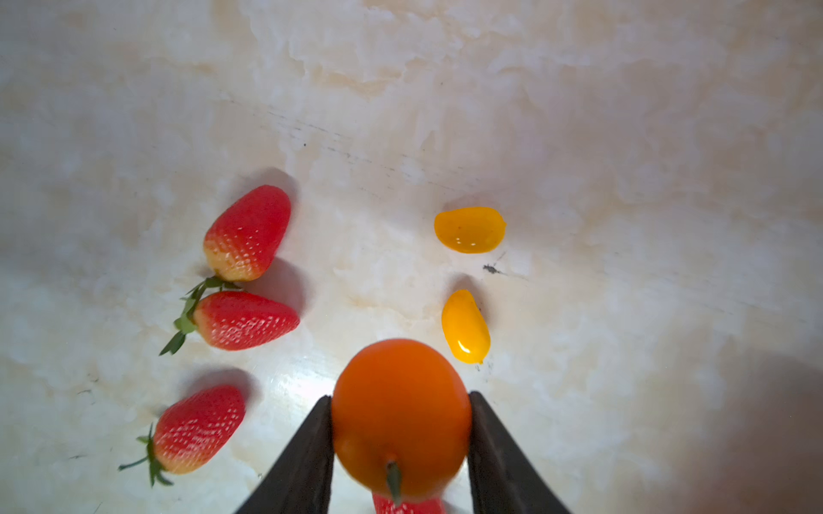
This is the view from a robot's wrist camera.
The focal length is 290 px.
wrist cam: the strawberry near (198,423) above or below the jaws' center line, how far
Answer:
8.0 centimetres down
Tell me the sideways offset of the strawberry near (198,423) relative to the end effector.
Answer:
12.5 centimetres to the left
Quick one: fingertip distance to the small round orange tangerine near (401,407)?
Answer:
2.1 centimetres
Determine if the end effector, advanced 2.7 centimetres along its pointing direction, would still be short of the strawberry near (198,423). Write 1 for yes and 0 for no.
Answer:
1
